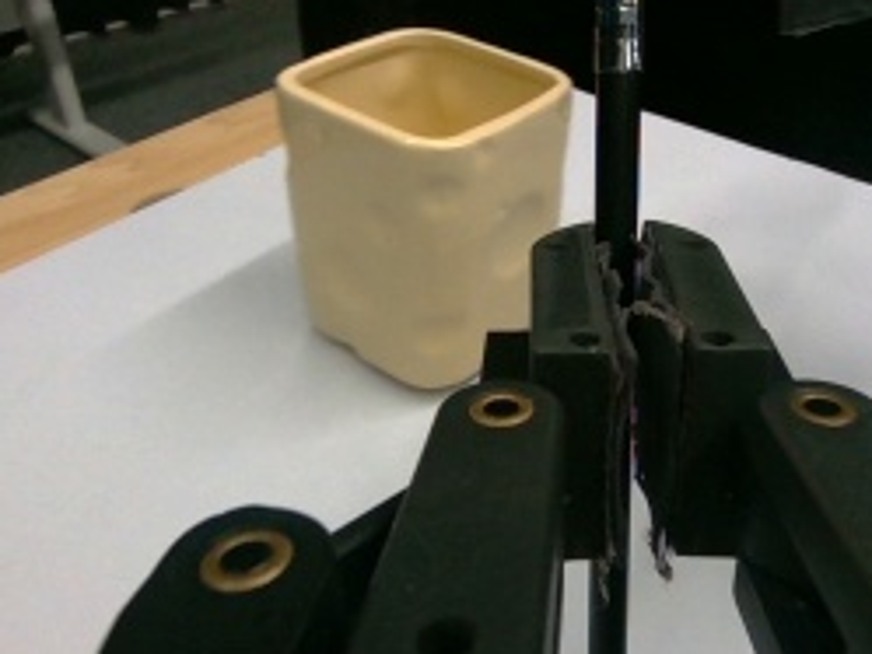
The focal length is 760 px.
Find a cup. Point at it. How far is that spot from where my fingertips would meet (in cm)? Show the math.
Where the fingertips would meet: at (611, 316), depth ~ 11.4 cm
Cup: at (425, 117), depth ~ 31.9 cm
Forward = object depth - fingertip depth = 31.9 - 11.4 = 20.5 cm
Right of the fingertips ~ -6.0 cm
Down from the fingertips ~ -7.0 cm
Straight-line distance = sqrt(forward**2 + right**2 + down**2) = sqrt(20.5**2 + (-6.0)**2 + (-7.0)**2) = 22.5 cm
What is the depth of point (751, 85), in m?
0.816
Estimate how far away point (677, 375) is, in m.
0.078
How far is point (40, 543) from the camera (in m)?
0.231
